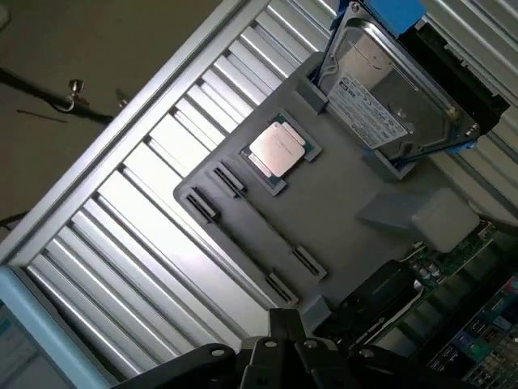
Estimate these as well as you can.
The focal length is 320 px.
Query: How much is the distance from the labelled hard drive at (394, 109) to the gray parts tray at (290, 230)? Use inches. Reply in plain English.
Result: About 6 inches.
